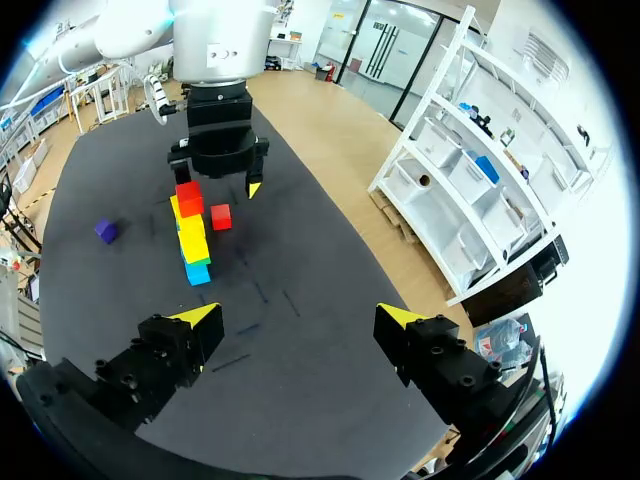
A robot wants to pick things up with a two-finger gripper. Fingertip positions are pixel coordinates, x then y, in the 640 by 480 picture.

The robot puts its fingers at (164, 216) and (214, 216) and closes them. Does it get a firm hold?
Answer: Yes

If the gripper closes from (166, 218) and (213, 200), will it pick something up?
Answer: Yes

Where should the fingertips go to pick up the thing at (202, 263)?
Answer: [[161, 221], [220, 217]]

